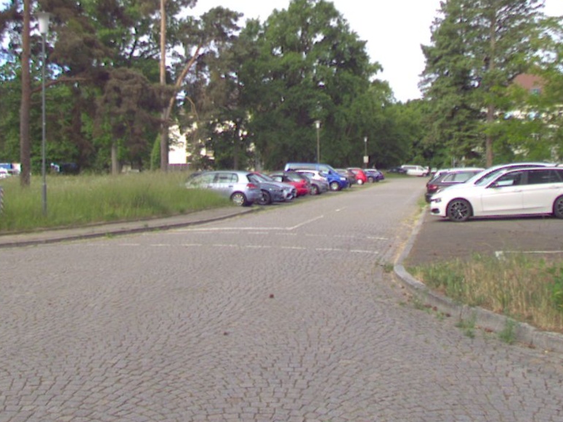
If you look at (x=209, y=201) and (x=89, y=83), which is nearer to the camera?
(x=209, y=201)

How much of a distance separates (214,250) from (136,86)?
17877 millimetres

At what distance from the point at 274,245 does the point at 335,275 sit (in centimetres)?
434

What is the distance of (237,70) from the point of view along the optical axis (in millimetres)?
77682

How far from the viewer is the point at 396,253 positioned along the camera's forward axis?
14347 mm

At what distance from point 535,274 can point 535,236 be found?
27.7 feet

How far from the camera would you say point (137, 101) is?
29485 millimetres

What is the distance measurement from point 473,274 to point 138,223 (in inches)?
521

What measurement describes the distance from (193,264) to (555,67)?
74.1ft

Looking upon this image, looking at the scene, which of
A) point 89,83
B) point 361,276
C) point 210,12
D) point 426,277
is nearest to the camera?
point 426,277

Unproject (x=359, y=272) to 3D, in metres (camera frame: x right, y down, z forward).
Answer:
(1.17, 0.90, 11.27)

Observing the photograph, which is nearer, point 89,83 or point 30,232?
point 30,232

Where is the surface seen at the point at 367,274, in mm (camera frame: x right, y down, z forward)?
(1251, 908, 10996)

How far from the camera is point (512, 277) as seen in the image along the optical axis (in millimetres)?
8088

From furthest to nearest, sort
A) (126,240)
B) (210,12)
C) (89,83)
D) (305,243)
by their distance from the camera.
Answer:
(210,12) > (89,83) > (126,240) > (305,243)

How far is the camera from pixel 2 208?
17.4m

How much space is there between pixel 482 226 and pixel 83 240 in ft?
34.1

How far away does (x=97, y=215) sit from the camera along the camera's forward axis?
19956 millimetres

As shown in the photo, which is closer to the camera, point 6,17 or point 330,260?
point 330,260

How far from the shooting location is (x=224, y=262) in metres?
12.1

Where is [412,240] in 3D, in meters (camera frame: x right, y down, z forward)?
(2.93, 0.63, 16.67)

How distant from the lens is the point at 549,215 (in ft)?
66.6

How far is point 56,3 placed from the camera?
30.7m
